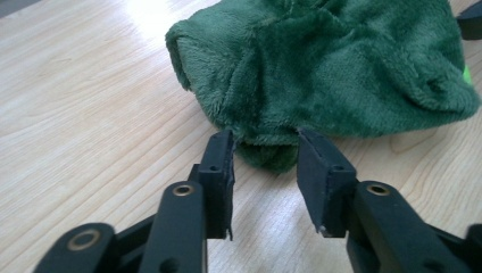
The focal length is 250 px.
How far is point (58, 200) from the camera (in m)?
0.153
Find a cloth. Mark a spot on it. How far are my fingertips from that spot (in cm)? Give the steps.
Where the fingertips would meet: pixel (262, 153), depth ~ 11.4 cm
Cloth: pixel (318, 63), depth ~ 13.7 cm
Ahead = object depth - fingertip depth = 13.7 - 11.4 = 2.3 cm
Right of the fingertips ~ 3.4 cm
Down from the fingertips ~ -4.8 cm
Total distance = sqrt(ahead**2 + right**2 + down**2) = sqrt(2.3**2 + 3.4**2 + (-4.8)**2) = 6.3 cm
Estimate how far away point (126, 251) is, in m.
0.064
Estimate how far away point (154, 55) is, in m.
0.230
